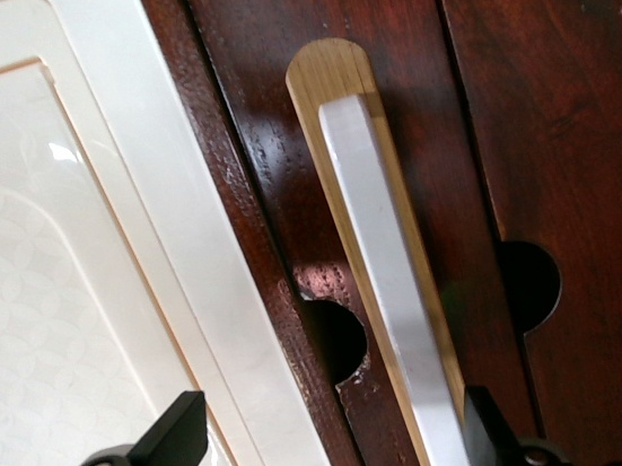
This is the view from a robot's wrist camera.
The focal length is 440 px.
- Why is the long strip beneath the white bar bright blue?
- The strip beneath the white bar isn't blue; it is a light tan, wood-like colour.
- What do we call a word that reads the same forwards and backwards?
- A word that reads the same in both directions is called a palindrome.
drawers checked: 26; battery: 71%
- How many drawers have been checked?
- 26 drawers
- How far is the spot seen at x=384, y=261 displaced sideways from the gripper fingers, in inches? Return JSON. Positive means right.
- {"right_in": 0.7}
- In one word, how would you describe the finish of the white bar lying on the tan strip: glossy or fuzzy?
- Glossy
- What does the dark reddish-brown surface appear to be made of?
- Varnished wood
